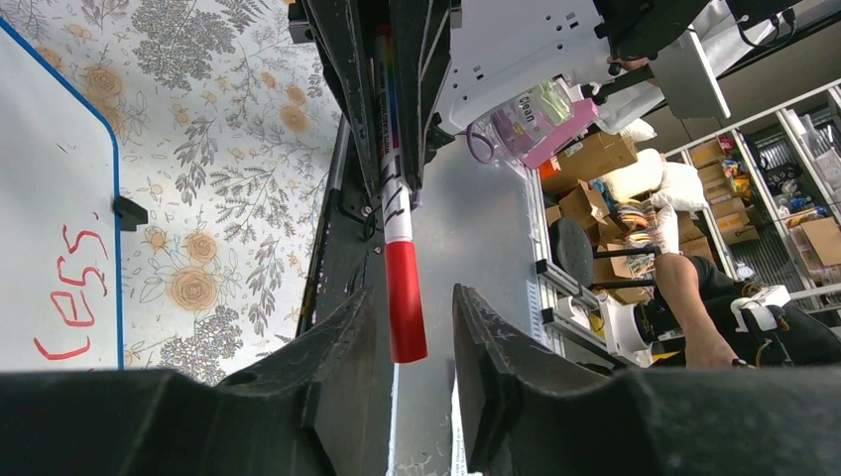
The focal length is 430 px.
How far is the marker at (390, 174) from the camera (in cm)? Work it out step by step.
Actual size ≈ 12.5 cm
Edge pixels: (376, 37), (410, 362)
Apparent size = √((410 - 376)² + (362 - 37)²) = 327 px
Distance from the camera = focal length × actual size / apparent size = 430 × 12.5 / 327 = 16.4 cm
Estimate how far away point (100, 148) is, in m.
0.324
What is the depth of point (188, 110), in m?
0.438
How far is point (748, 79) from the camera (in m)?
3.640
